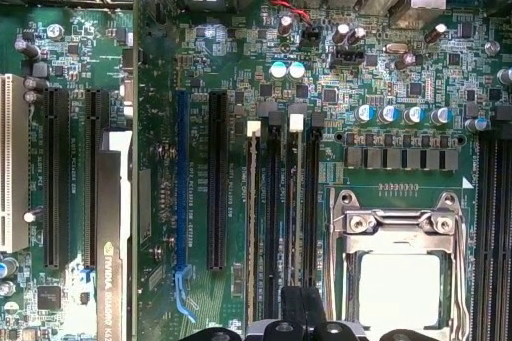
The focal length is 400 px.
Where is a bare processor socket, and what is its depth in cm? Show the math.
Position in the image: (401, 280)
Endpoints: (342, 268), (465, 269)
Apparent span = √((465 − 342)² + (269 − 268)²) = 123 px
True span ≈ 6.7 cm
Depth = focal length × true span ÷ apparent span = 400 × 6.7 ÷ 123 = 21.8 cm
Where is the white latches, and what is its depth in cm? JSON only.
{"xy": [296, 121], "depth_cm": 18.9}
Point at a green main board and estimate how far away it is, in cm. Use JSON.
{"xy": [431, 63], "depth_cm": 20.8}
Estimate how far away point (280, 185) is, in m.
0.20
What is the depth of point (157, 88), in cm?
15.5
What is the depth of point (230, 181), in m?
0.21
